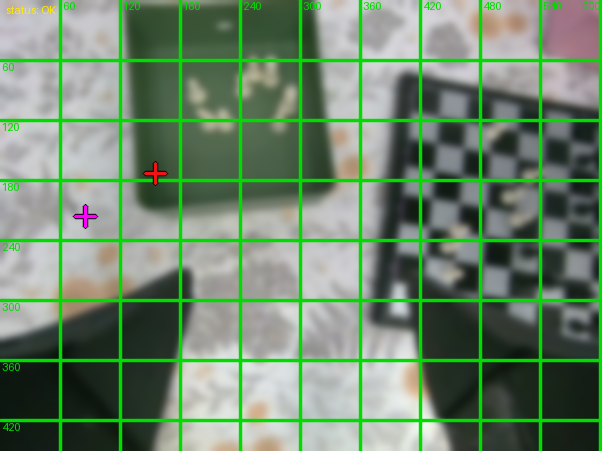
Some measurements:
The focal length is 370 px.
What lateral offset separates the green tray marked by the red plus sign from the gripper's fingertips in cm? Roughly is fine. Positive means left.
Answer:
15
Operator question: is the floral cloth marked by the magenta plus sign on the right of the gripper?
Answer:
No
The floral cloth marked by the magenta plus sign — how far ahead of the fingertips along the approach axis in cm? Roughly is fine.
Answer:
17
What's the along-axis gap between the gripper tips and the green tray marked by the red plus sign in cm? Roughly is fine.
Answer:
21
